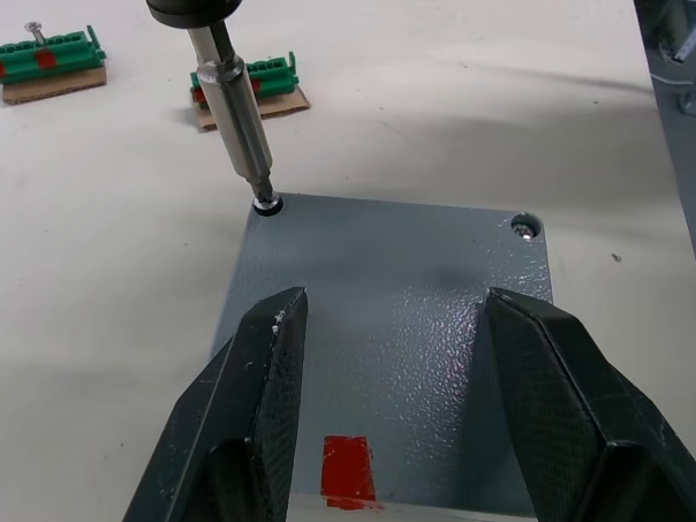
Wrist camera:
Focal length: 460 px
distance camera the spot at (443, 332)
In inches, please.
=> 3.8 inches
Does the flat grey textured plastic lid at (390, 360) sit beyond the 8.2 inches mark from the camera? Return a boolean.
=> false
